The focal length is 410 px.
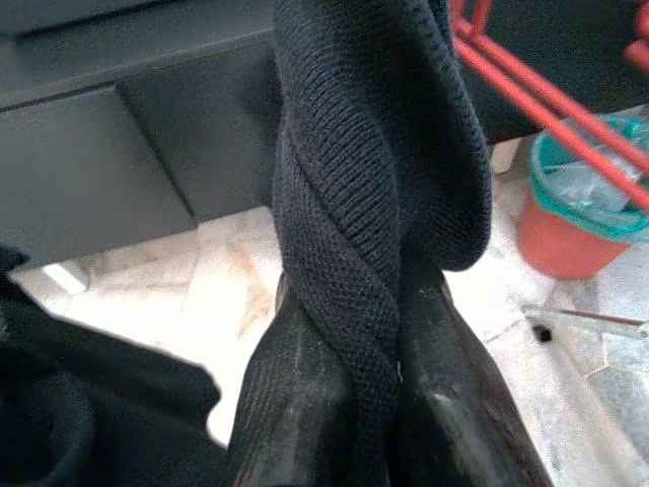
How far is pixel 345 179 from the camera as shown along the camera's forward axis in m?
0.061

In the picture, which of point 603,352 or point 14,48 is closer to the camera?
point 14,48

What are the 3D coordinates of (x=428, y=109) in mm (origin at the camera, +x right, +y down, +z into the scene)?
(16, -22, 68)

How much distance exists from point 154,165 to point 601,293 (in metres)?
0.890

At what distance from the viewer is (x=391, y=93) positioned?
0.067 metres

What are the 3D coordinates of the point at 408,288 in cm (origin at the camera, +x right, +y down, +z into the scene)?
(1.3, 0.8, 7.1)

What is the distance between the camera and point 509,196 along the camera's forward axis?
99.3 cm

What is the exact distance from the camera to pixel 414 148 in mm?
74

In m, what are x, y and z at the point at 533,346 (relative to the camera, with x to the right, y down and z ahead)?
(0.397, 0.199, 0.798)

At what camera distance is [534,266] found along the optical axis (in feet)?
2.912

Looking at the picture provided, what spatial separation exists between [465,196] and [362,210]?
2.6 cm

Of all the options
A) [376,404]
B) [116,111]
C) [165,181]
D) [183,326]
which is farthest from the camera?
[183,326]

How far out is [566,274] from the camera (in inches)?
33.12

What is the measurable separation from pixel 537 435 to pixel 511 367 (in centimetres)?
12.0

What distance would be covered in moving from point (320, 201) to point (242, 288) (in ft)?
2.942

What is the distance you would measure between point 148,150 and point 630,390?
3.017 ft

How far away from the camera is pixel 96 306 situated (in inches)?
37.04

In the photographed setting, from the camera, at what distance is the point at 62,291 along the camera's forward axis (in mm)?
973

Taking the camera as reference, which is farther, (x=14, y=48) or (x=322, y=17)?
(x=14, y=48)

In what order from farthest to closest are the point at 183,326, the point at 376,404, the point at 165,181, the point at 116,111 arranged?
the point at 183,326, the point at 165,181, the point at 116,111, the point at 376,404

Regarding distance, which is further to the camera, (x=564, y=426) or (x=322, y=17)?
(x=564, y=426)

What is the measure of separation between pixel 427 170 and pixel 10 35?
2.513 ft

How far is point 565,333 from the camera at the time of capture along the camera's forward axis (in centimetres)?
80.6
